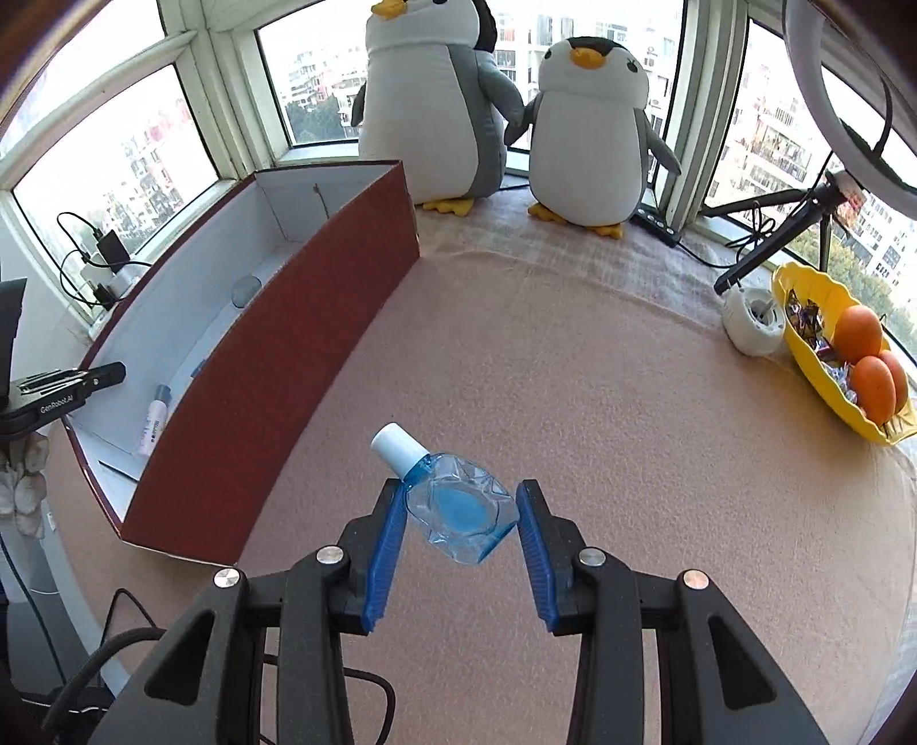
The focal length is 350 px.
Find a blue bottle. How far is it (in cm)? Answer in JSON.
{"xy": [463, 510], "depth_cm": 10.7}
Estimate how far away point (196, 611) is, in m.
0.049
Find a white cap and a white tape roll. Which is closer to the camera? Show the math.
White cap: pixel (393, 443), depth ≈ 12.4 cm
White tape roll: pixel (752, 314), depth ≈ 22.9 cm
Depths: 12.4 < 22.9
Answer: white cap
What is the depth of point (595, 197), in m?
0.291
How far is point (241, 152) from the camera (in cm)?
45.2
